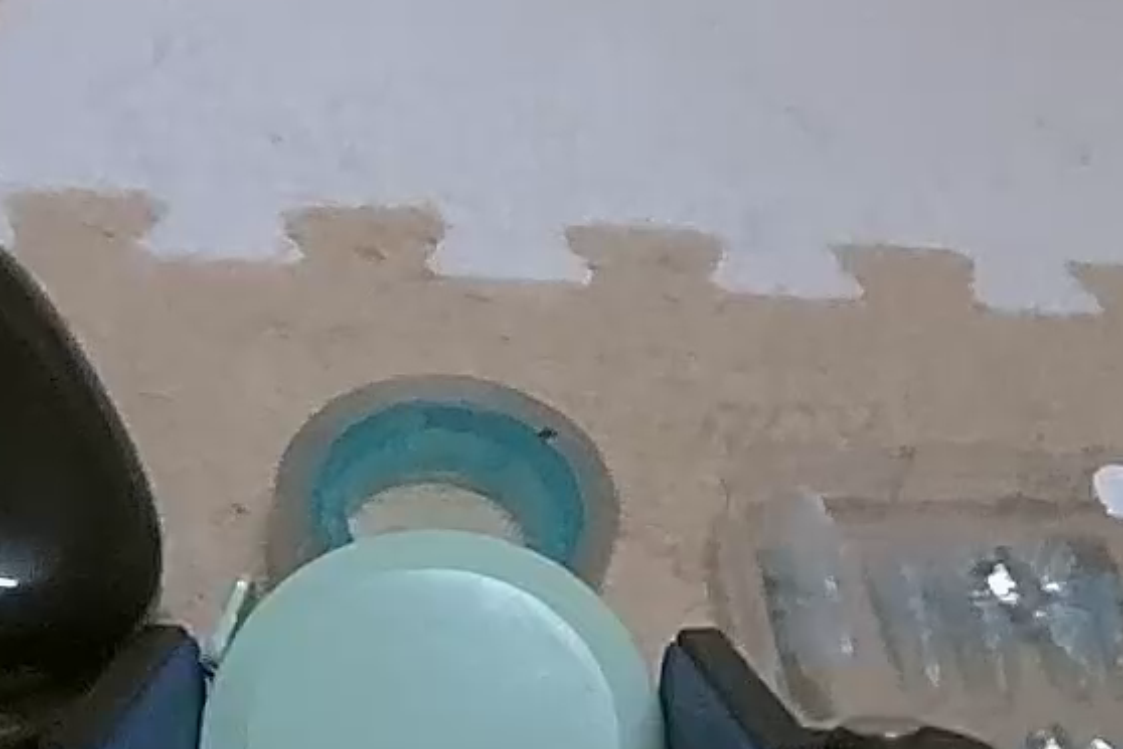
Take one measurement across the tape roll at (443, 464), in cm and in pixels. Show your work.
True span ~ 4.3 cm
Edge pixels: (278, 475), (612, 483)
Span in the image = sqrt((612 - 278)**2 + (483 - 475)**2) = 334 px
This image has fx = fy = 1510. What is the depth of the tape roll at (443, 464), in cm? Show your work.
Depth = focal length * true span / span in the image = 1510 * 4.3 / 334 = 19.4 cm
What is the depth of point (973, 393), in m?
0.229
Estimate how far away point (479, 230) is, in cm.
24.7
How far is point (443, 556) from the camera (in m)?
0.151
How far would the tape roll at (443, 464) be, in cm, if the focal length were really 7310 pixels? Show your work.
Depth = focal length * true span / span in the image = 7310 * 4.3 / 334 = 94.1 cm
